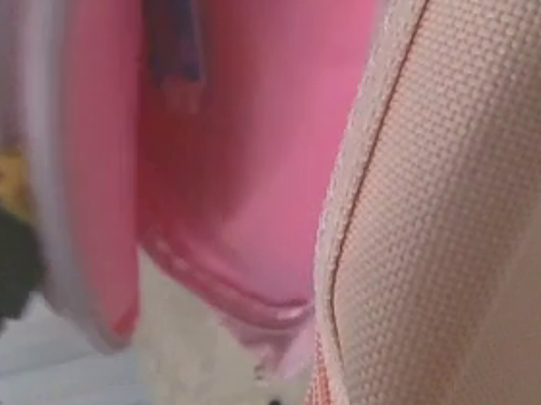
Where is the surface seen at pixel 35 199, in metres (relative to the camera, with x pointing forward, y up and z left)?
(0.259, 0.001, 0.075)

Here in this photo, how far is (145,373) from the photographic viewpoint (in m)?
0.842

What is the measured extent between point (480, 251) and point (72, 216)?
204mm

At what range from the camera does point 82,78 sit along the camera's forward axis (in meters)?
0.242

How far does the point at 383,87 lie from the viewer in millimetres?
75

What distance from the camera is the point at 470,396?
93 millimetres

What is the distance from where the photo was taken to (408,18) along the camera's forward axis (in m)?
0.073

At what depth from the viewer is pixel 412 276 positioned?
7.3 centimetres

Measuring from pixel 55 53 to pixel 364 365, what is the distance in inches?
7.19

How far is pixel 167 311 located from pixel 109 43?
517 mm

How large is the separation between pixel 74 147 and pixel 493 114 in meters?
0.196

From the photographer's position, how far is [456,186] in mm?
71

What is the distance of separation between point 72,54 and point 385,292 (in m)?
0.184

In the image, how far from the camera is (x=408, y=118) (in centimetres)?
7.3

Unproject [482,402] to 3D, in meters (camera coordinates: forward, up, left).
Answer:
(0.094, -0.026, -0.027)

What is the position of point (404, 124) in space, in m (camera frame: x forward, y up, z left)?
(0.073, 0.008, -0.013)

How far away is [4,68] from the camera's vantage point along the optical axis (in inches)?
9.89
